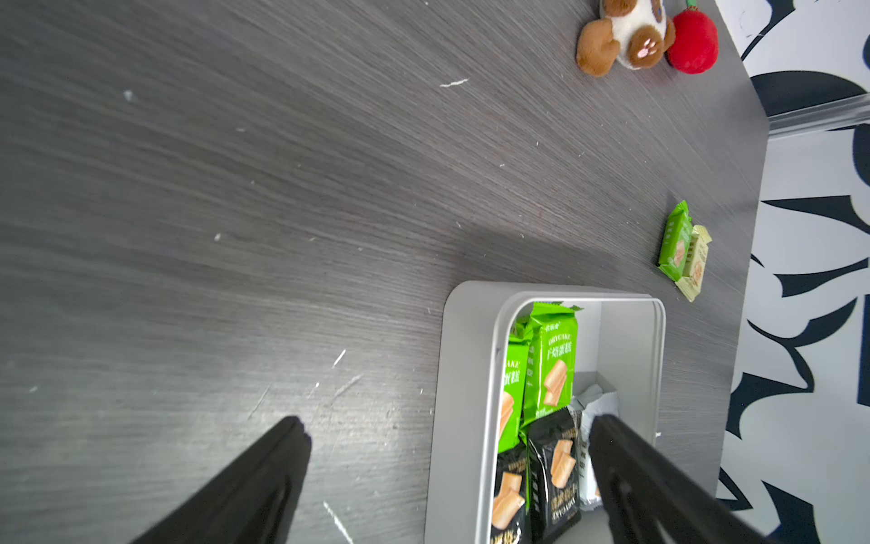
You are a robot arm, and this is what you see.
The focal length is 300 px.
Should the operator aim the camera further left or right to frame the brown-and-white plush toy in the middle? right
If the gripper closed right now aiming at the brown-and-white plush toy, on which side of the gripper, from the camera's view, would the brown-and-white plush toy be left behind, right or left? right
